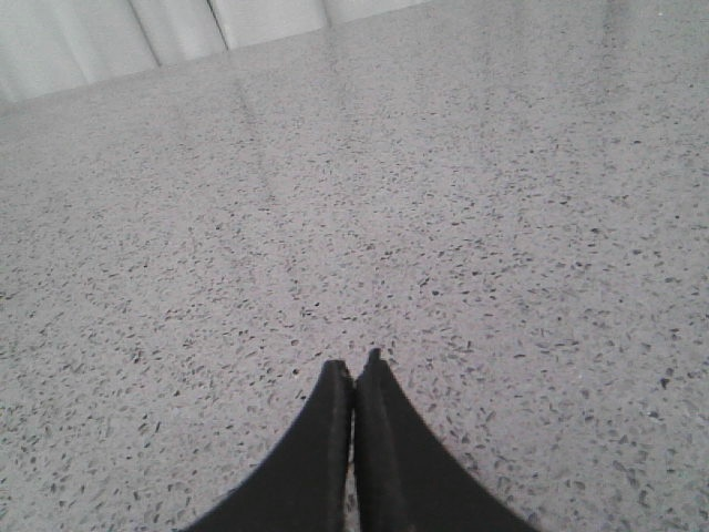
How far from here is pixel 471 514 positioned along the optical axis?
6.5cm

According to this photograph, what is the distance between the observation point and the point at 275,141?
34.3cm

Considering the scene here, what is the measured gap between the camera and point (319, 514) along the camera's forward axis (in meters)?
0.063

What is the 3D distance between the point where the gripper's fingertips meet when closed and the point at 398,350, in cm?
6.6

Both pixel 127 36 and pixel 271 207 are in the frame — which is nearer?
pixel 271 207

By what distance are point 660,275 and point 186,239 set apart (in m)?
0.203

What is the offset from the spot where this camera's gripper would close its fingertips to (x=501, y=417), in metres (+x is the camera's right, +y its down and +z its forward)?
(0.041, 0.015, 0.037)

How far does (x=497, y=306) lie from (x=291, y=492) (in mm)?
132

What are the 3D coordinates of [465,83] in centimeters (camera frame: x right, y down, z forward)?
(7.2, -10.4, 35.5)

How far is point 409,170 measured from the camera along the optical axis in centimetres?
27.8

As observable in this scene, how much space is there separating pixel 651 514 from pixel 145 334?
176mm

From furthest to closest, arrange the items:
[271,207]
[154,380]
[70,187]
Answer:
[70,187]
[271,207]
[154,380]

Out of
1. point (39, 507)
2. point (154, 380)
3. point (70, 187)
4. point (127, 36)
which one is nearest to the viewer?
point (39, 507)

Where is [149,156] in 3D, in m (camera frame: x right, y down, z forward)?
(-0.138, -0.058, 0.367)

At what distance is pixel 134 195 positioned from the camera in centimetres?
32.1

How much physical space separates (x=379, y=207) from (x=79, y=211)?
0.184 metres

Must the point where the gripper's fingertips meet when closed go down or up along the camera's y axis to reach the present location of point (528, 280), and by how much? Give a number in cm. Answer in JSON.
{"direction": "up", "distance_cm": 2.0}

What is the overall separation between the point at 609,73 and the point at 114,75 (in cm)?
45.7

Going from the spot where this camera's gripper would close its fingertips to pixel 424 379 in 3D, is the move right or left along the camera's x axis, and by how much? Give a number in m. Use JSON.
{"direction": "right", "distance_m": 0.022}

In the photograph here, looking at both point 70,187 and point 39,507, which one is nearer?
point 39,507

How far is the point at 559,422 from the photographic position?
0.148 meters

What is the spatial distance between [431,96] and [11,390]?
27.2 cm

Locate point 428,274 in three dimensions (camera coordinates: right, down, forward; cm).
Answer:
(2.8, 1.1, 20.8)

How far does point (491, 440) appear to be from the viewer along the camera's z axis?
0.486ft

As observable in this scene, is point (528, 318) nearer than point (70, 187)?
Yes

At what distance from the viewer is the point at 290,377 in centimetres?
18.1

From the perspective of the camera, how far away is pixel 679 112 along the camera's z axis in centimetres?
26.8
